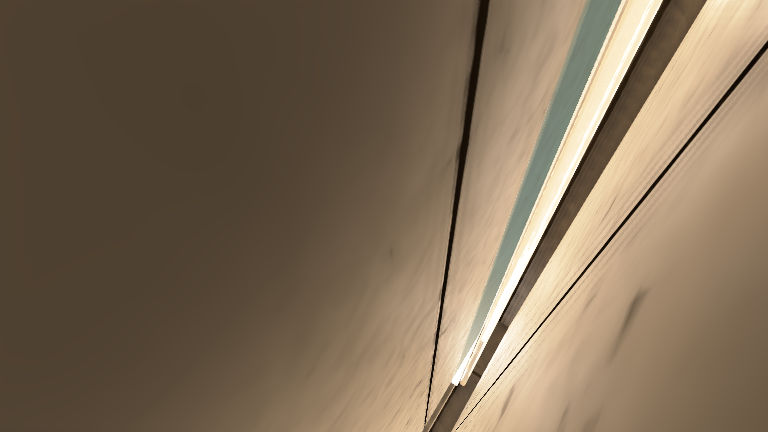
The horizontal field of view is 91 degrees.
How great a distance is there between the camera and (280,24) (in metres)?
0.061

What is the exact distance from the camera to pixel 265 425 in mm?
131

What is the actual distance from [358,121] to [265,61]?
0.033 meters

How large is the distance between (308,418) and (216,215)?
5.23 inches

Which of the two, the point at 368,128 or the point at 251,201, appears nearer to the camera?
the point at 251,201

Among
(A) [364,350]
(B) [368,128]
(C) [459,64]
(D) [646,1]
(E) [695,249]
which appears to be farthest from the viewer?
(D) [646,1]

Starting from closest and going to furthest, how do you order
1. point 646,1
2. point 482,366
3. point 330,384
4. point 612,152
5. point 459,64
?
point 459,64 → point 330,384 → point 646,1 → point 612,152 → point 482,366

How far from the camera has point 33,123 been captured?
0.133 feet

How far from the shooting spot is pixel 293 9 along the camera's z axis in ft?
0.201

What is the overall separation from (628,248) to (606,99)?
23.4 cm

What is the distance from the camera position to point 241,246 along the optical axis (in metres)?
0.077

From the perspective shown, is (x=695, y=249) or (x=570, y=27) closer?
(x=695, y=249)

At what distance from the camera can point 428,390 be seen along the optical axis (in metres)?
0.623

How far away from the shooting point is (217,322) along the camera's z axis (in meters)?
0.082

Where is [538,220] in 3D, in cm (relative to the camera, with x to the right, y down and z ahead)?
(18.0, 0.5, 44.0)

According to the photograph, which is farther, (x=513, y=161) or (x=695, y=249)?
(x=513, y=161)

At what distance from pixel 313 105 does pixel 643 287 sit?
7.6cm

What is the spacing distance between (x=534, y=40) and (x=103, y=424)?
211 millimetres

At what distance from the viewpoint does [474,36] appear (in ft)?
0.408

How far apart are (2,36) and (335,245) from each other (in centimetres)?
8.3

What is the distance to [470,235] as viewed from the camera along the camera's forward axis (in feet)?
0.937

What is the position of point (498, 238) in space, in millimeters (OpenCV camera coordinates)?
(135, 27, 445)

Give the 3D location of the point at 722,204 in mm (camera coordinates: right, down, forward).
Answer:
(54, -2, 60)
